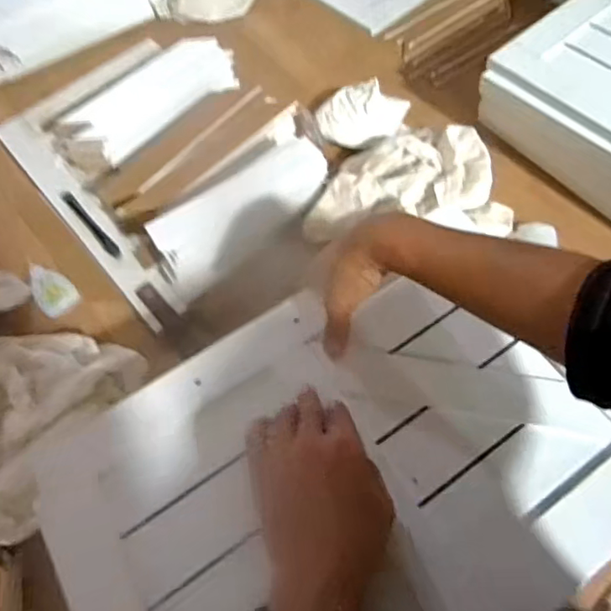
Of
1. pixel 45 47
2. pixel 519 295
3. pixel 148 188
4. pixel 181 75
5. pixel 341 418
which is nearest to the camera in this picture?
pixel 519 295

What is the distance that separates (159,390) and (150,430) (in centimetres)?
3.0

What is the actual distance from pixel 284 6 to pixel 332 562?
31.74 inches

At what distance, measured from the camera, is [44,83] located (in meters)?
0.789

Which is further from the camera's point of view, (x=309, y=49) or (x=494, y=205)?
(x=309, y=49)

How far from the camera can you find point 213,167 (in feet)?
2.070

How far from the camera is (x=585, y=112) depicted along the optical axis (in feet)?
1.833

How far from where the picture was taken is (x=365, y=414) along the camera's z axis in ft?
1.493

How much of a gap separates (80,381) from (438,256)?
0.369m

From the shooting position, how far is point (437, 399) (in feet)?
1.483

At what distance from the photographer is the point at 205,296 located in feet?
2.010

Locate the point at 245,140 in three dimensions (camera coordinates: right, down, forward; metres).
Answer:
(-0.075, -0.204, 0.638)

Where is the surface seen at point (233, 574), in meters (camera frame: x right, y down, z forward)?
(-0.050, 0.175, 0.417)

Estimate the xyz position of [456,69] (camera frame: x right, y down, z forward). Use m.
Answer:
(0.219, -0.343, 0.739)

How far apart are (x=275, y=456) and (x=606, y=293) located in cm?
21.0

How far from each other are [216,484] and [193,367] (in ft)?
0.296

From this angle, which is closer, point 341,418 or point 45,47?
point 341,418

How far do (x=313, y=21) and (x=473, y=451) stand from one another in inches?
27.03

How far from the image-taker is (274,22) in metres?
0.816

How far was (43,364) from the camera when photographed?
0.590m

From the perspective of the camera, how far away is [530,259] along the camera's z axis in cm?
32.7

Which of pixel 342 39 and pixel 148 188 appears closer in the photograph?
pixel 148 188

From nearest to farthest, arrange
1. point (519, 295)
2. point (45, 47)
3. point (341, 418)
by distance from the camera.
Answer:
point (519, 295), point (341, 418), point (45, 47)
